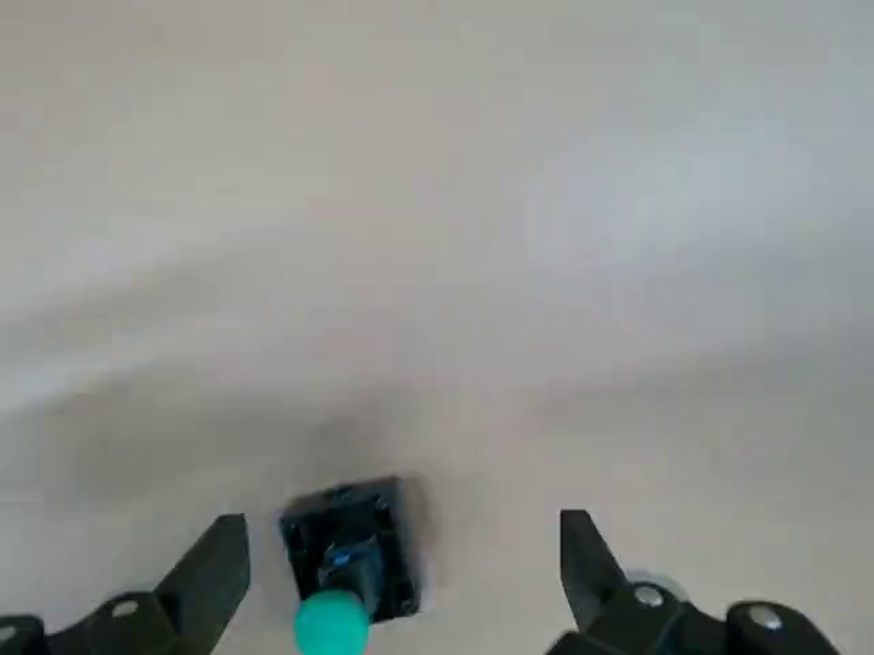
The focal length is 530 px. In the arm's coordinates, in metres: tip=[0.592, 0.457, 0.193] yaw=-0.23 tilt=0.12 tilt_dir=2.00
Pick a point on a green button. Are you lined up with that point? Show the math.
Green button: pixel (331, 625)
Where the gripper would land: (448, 408)
Offset right in the image ≈ -0.058 m
Offset up in the image ≈ -0.102 m
Image right, in the arm's axes = (cos(yaw), sin(yaw)) = (cos(-0.23), sin(-0.23)) = (0.974, -0.228)
Image up, in the arm's axes = (-sin(yaw), cos(yaw)) = (0.228, 0.974)
Move = offset right * image right + offset up * image up = -0.058 * (0.974, -0.228) + (-0.102) * (0.228, 0.974) = (-0.080, -0.086) m
Goal = tip + move = (0.592, 0.457) + (-0.080, -0.086) = (0.512, 0.371) m
Distance to move = sqrt((-0.080)^2 + (-0.086)^2) = 0.117 m
Lined up (within 0.02 m)? 0.117 >= 0.02, so no
